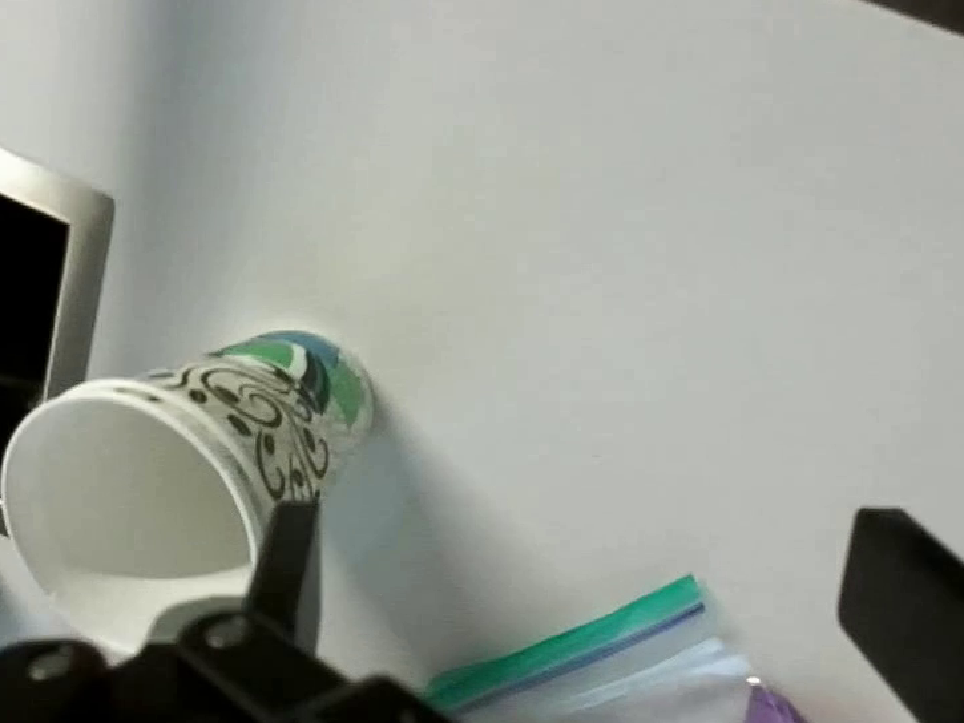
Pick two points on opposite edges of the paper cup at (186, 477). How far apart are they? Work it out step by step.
Actual span: about 13.6 cm
Endpoints: (24, 559), (368, 387)
Apparent span = sqrt((368 - 24)^2 + (559 - 387)^2) = 385 px
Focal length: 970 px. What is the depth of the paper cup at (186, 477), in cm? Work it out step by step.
Distance from the camera = focal length * actual span / apparent span = 970 * 13.6 / 385 = 34.3 cm
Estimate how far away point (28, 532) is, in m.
0.30
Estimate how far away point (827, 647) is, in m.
0.36
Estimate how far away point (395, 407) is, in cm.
38.2
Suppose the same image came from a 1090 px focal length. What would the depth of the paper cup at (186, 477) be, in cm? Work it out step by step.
Distance from the camera = focal length * actual span / apparent span = 1090 * 13.6 / 385 = 38.5 cm
